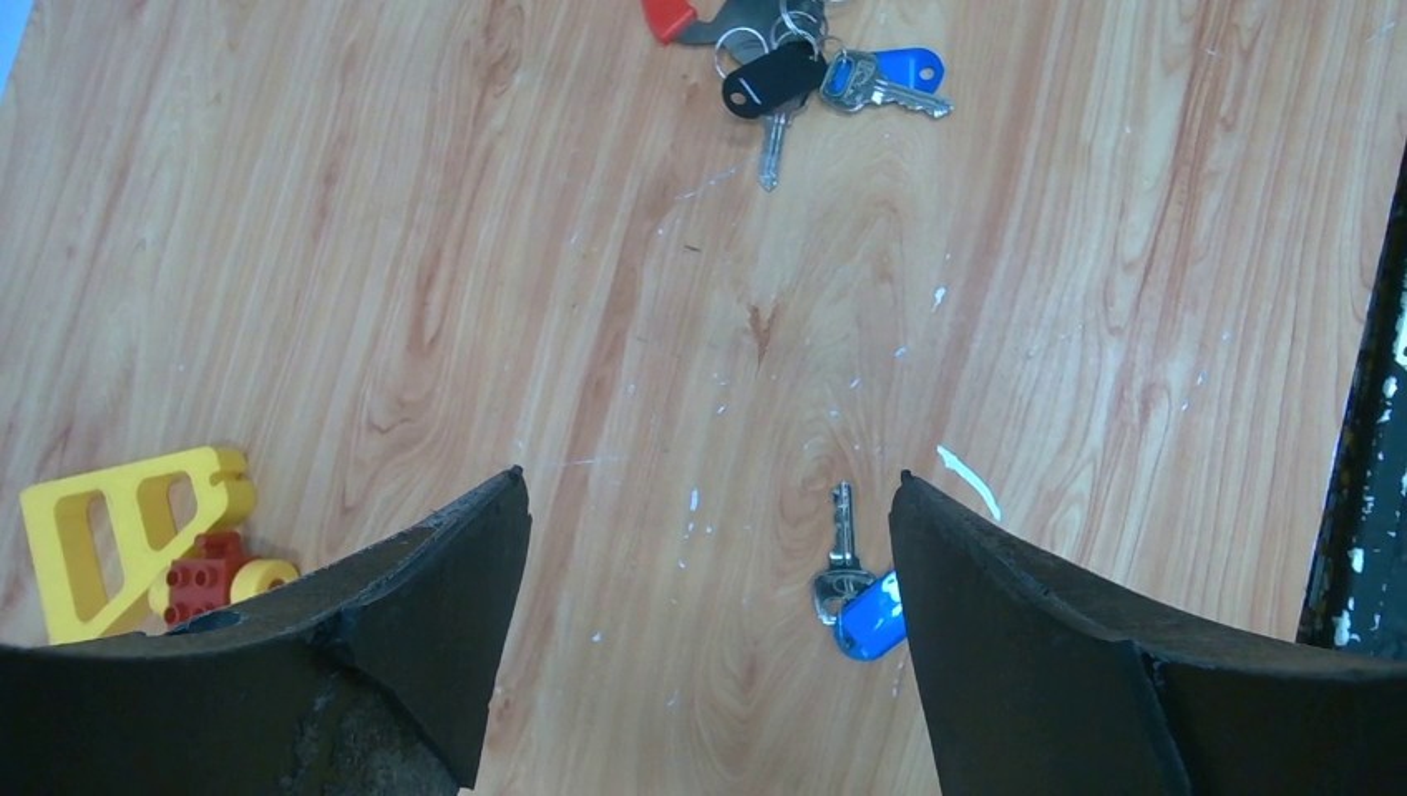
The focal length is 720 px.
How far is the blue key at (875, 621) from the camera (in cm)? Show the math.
Physical size ≈ 2.2 cm
Edge pixels: (858, 597), (894, 647)
Size in pixels = √((894 − 858)² + (647 − 597)²) = 62 px
Distance = focal length × physical size ÷ size in pixels = 720 × 2.2 ÷ 62 = 25.5 cm
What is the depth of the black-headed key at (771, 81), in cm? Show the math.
Physical size ≈ 4.4 cm
Edge pixels: (726, 105), (819, 56)
Size in pixels = √((819 − 726)² + (105 − 56)²) = 105 px
Distance = focal length × physical size ÷ size in pixels = 720 × 4.4 ÷ 105 = 30.2 cm
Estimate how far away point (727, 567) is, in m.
0.285
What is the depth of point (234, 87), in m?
0.387
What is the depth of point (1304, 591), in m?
0.235
